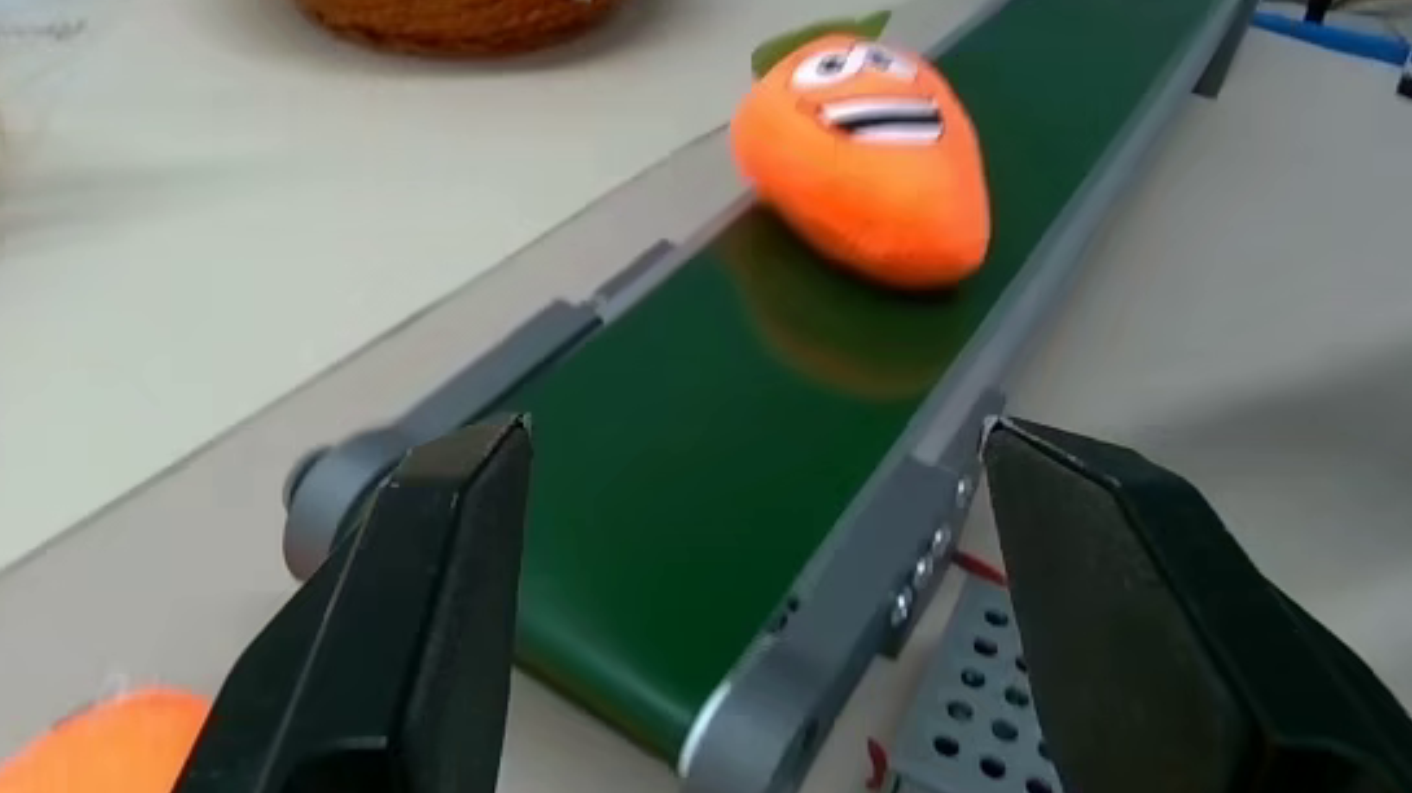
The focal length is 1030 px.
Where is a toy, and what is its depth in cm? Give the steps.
Position in the image: (869, 161)
Opposite edges: (774, 65), (982, 260)
Size in pixels = √((982 − 774)² + (260 − 65)²) = 285 px
True size ≈ 7.8 cm
Depth = focal length × true size ÷ size in pixels = 1030 × 7.8 ÷ 285 = 28.2 cm
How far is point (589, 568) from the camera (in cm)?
19.9
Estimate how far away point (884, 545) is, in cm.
20.3
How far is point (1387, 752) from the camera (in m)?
0.061
